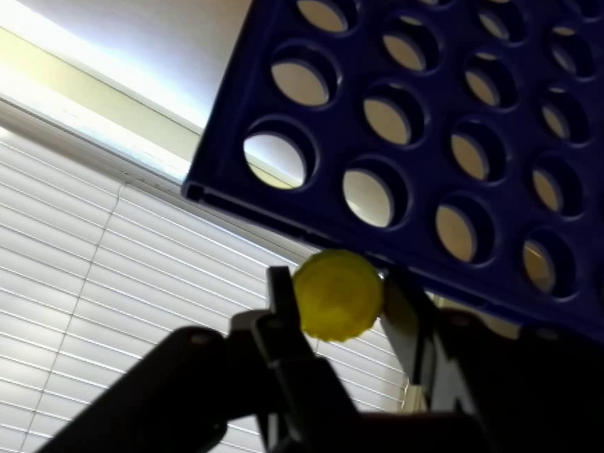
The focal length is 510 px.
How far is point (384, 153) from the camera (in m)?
0.166
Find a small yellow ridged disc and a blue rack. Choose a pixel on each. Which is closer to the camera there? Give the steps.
Small yellow ridged disc: at (339, 296), depth ≈ 15.5 cm
Blue rack: at (544, 75), depth ≈ 19.1 cm
Depths: 15.5 < 19.1
Closer: small yellow ridged disc
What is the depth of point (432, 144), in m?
0.171
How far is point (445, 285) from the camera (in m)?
0.161
